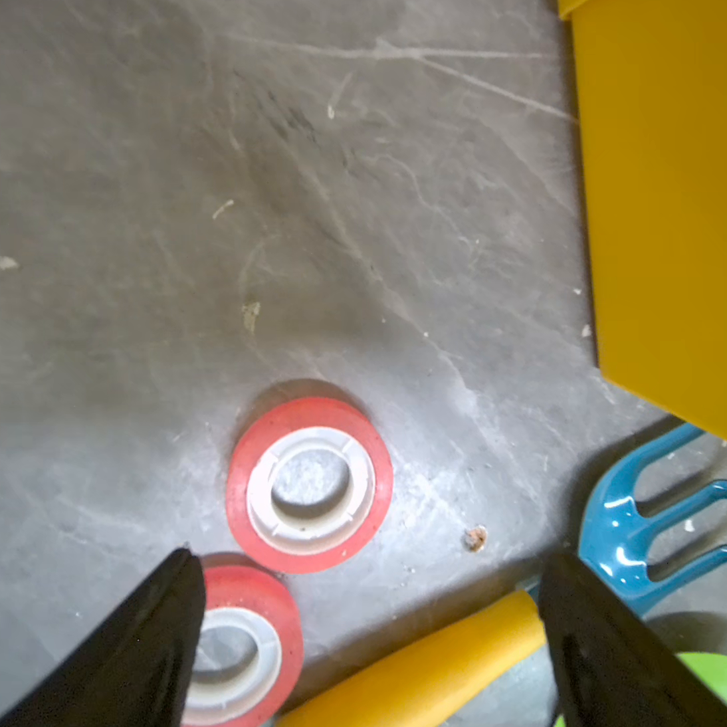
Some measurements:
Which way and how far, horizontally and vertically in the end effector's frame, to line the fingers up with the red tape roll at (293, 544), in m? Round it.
0.02 to the left, then 0.04 down

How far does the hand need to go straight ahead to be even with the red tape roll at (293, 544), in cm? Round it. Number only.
4

